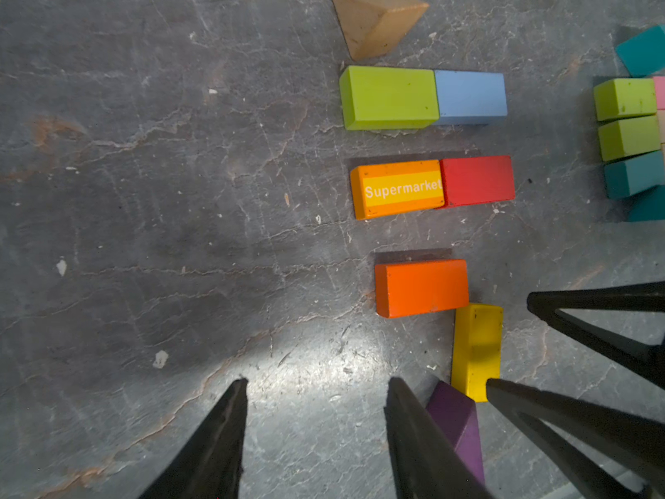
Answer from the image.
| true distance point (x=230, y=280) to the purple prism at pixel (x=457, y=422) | 16 cm |
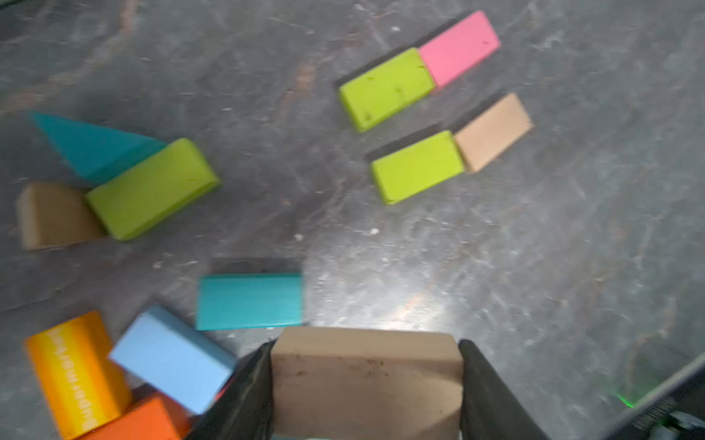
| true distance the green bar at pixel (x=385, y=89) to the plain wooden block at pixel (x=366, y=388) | 16 cm |
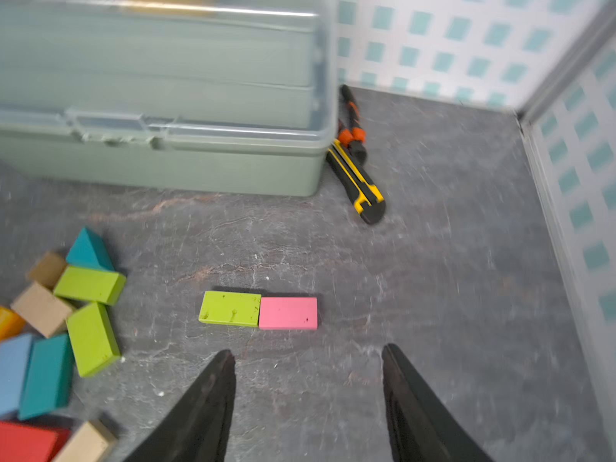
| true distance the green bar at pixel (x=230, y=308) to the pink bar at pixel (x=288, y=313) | 6 cm |
